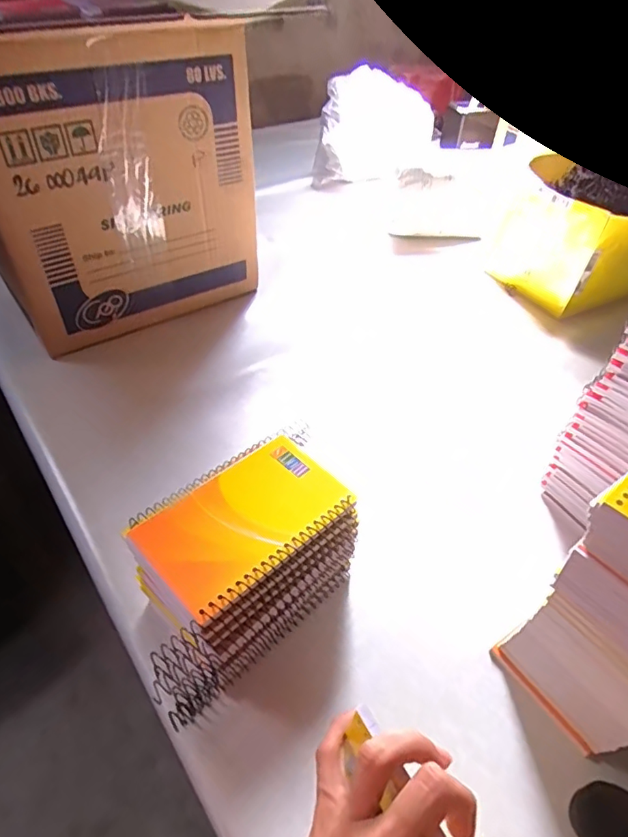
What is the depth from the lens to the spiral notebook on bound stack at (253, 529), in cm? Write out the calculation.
Opposite edges: (153, 590), (313, 460)
Actual span across the line of sight: about 13.7 cm
Span in pixels = sqrt((313 - 153)^2 + (590 - 460)^2) = 206 px
Focal length: about 520 px
Depth = focal length * actual span / span in pixels = 520 * 13.7 / 206 = 34.6 cm
